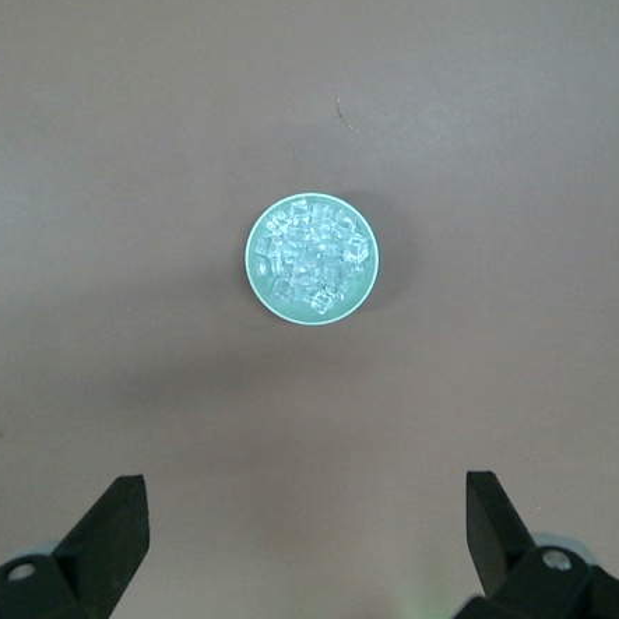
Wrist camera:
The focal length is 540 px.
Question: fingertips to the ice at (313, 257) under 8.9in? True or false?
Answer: false

